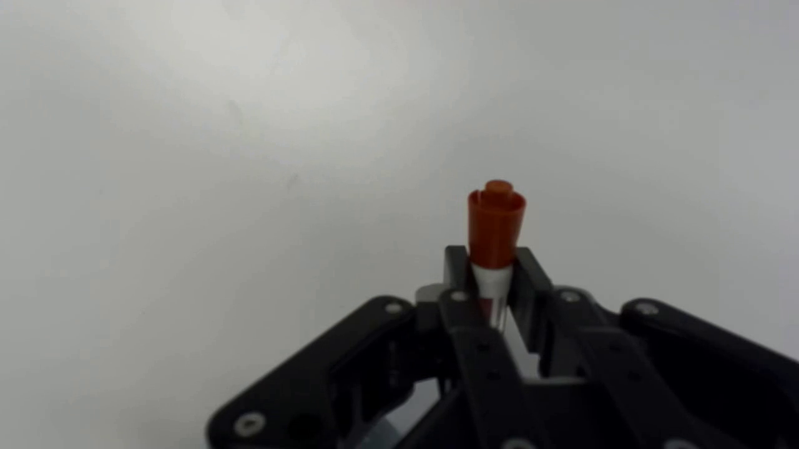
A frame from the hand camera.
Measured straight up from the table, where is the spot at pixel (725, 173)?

0 mm

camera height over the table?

223 mm

